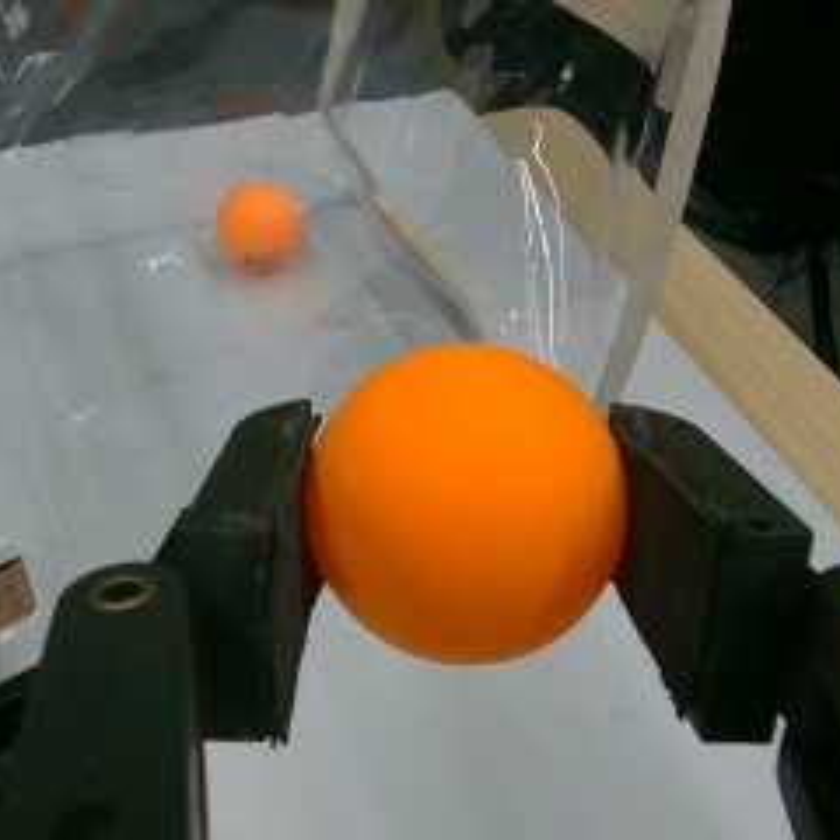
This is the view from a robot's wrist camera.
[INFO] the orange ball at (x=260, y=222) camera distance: 35.2 cm
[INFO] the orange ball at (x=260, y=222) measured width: 3.9 cm
